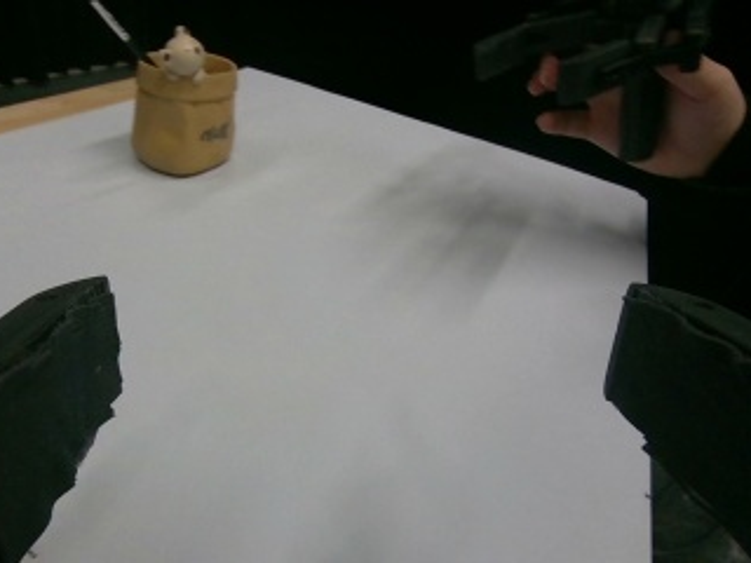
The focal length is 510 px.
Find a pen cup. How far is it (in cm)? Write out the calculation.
Pixel: (184, 109)
Opposite edges: (135, 112), (234, 116)
Size in pixels = sqrt((234 - 135)**2 + (116 - 112)**2) = 99 px
Physical size ~ 7.5 cm
Depth = focal length * physical size / size in pixels = 510 * 7.5 / 99 = 38.6 cm
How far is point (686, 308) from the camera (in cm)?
7.8
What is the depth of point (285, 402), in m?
0.24
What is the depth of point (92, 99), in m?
0.56
